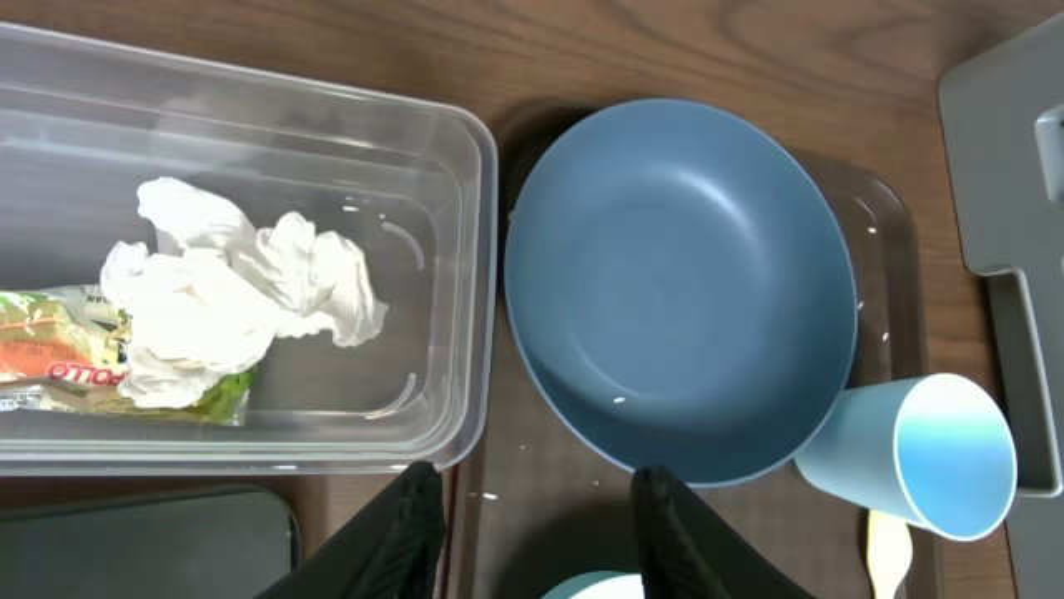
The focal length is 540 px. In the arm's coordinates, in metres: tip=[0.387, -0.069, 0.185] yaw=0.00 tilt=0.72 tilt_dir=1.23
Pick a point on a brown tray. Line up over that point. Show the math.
Brown tray: at (541, 518)
Spot straight below the gripper: (455, 457)
Gap right in the picture ≈ 0.060 m
Gap up in the picture ≈ -0.038 m
Picture right, in the arm's axes = (cos(yaw), sin(yaw)) = (cos(0.00), sin(0.00)) = (1.000, 0.000)
Picture up, in the arm's axes = (-sin(yaw), cos(yaw)) = (0.000, 1.000)
Move = gap right × picture right + gap up × picture up = 0.060 × (1.000, 0.000) + (-0.038) × (0.000, 1.000) = (0.060, -0.038) m
Goal = tip + move = (0.387, -0.069) + (0.060, -0.038) = (0.447, -0.107) m
Distance to move = √(0.060² + (-0.038)²) = 0.071 m
Lined up to begin with (within 0.02 m)? 0.071 ≥ 0.02, so no
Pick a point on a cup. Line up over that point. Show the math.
Cup: at (928, 416)
Spot straight below the gripper: (455, 457)
Gap right in the picture ≈ 0.259 m
Gap up in the picture ≈ 0.016 m
Picture right, in the arm's axes = (cos(yaw), sin(yaw)) = (cos(0.00), sin(0.00)) = (1.000, 0.000)
Picture up, in the arm's axes = (-sin(yaw), cos(yaw)) = (0.000, 1.000)
Move = gap right × picture right + gap up × picture up = 0.259 × (1.000, 0.000) + 0.016 × (0.000, 1.000) = (0.259, 0.016) m
Goal = tip + move = (0.387, -0.069) + (0.259, 0.016) = (0.646, -0.053) m
Distance to move = √(0.259² + 0.016²) = 0.259 m
Lined up to begin with (within 0.02 m)? 0.259 ≥ 0.02, so no
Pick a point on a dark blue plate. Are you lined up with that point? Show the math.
Dark blue plate: at (682, 292)
Spot straight below the gripper: (455, 457)
Gap right in the picture ≈ 0.145 m
Gap up in the picture ≈ 0.088 m
Picture right, in the arm's axes = (cos(yaw), sin(yaw)) = (cos(0.00), sin(0.00)) = (1.000, 0.000)
Picture up, in the arm's axes = (-sin(yaw), cos(yaw)) = (0.000, 1.000)
Move = gap right × picture right + gap up × picture up = 0.145 × (1.000, 0.000) + 0.088 × (0.000, 1.000) = (0.145, 0.088) m
Goal = tip + move = (0.387, -0.069) + (0.145, 0.088) = (0.532, 0.019) m
Distance to move = √(0.145² + 0.088²) = 0.170 m
Lined up (within 0.02 m)? 0.170 ≥ 0.02, so no
